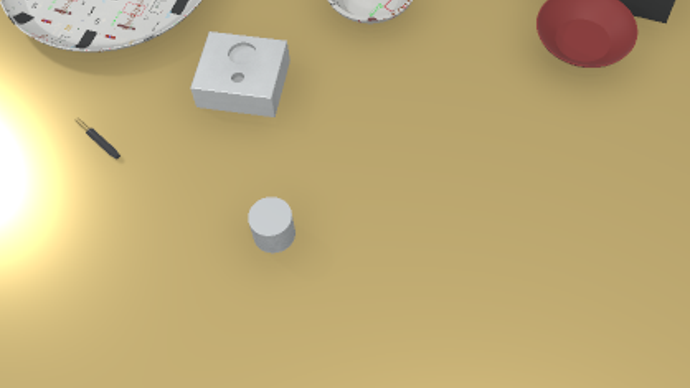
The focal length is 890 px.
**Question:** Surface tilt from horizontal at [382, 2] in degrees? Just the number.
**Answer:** 0

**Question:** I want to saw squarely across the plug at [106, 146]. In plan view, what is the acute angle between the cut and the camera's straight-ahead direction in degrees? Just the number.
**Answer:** 44

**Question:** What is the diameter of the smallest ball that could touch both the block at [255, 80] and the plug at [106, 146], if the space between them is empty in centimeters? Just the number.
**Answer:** 8

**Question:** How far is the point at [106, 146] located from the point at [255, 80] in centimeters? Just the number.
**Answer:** 13

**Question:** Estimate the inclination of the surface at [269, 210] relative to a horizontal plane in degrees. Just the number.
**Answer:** 0

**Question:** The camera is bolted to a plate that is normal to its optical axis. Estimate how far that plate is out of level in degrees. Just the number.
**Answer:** 29

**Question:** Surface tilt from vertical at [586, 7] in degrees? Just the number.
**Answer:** 50

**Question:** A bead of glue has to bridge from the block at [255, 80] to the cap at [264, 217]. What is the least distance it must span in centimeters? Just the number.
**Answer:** 9

